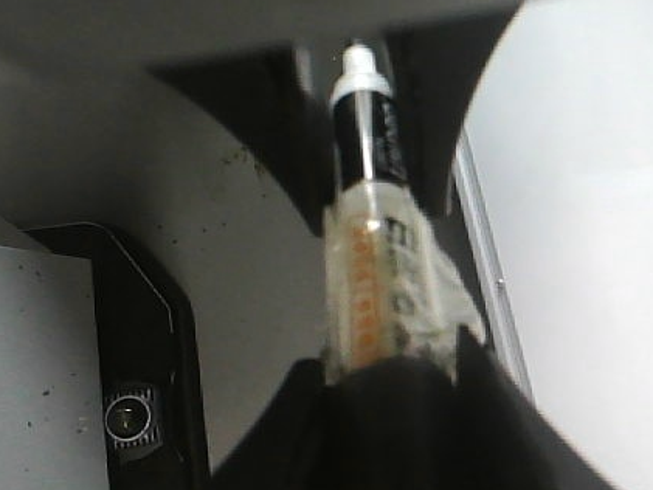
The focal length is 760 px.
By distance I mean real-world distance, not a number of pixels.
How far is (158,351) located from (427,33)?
2.968ft

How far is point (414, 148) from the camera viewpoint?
145 mm

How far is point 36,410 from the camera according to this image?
750 millimetres

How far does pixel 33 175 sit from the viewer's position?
115.0 centimetres

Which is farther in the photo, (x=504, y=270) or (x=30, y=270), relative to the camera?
(x=30, y=270)

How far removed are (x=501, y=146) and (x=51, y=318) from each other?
53.7cm

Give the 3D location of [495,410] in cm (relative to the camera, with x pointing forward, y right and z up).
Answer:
(9.3, 2.0, -2.0)

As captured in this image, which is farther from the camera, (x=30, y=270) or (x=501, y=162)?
(x=30, y=270)

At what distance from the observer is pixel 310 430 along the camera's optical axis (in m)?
0.092

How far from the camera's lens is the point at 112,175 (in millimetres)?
1159

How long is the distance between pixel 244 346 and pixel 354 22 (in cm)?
103.4

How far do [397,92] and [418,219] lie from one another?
0.025m

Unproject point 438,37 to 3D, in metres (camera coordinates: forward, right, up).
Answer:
(0.117, 0.017, 0.032)

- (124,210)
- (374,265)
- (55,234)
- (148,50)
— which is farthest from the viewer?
(124,210)

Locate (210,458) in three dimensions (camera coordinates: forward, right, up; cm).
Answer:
(106.6, -15.5, -28.6)

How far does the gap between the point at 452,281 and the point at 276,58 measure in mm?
51

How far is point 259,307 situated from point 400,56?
101.3 cm

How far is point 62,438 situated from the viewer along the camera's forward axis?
2.571 feet

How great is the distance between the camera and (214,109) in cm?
13.1

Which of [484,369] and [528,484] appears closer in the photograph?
[528,484]

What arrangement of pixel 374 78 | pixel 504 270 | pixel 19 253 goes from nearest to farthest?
1. pixel 374 78
2. pixel 504 270
3. pixel 19 253

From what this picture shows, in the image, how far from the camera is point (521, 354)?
0.412 meters

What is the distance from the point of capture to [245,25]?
95 mm
